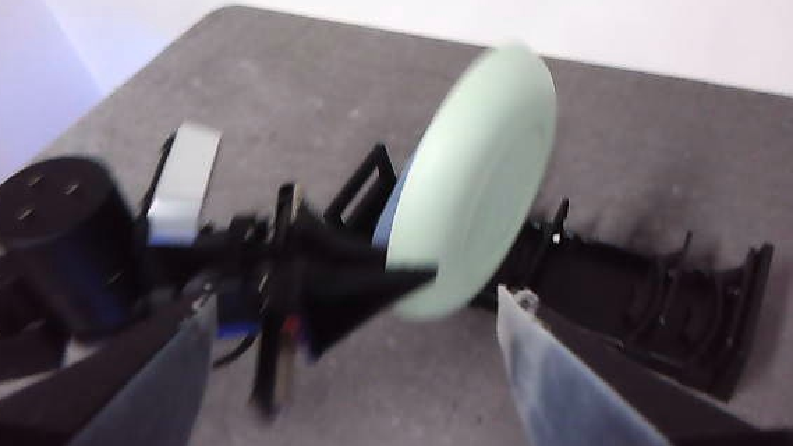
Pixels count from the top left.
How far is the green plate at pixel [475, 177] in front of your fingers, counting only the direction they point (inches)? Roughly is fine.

Something like 9 in.

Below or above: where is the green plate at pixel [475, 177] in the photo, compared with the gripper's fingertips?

The green plate at pixel [475, 177] appears above the gripper's fingertips in the photo.

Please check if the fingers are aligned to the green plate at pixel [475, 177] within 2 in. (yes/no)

no

